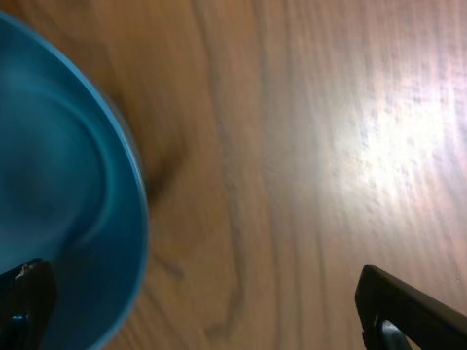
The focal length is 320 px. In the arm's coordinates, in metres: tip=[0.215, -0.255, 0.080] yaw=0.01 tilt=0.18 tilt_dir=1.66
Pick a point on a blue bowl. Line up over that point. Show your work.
Blue bowl: pixel (19, 186)
Going straight down, the gripper lands at: (204, 194)
Offset right in the picture ≈ -0.108 m
Offset up in the picture ≈ 0.004 m
Picture right, in the arm's axes = (cos(yaw), sin(yaw)) = (cos(0.01), sin(0.01)) = (1.000, 0.010)
Picture up, in the arm's axes = (-sin(yaw), cos(yaw)) = (-0.010, 1.000)
Move = offset right · picture right + offset up · picture up = -0.108 · (1.000, 0.010) + 0.004 · (-0.010, 1.000) = (-0.108, 0.003) m
New position = tip + move = (0.215, -0.255) + (-0.108, 0.003) = (0.107, -0.252) m
Distance to move = √((-0.108)² + 0.003²) = 0.108 m
Already lined up (within 0.02 m)? 0.108 ≥ 0.02, so no
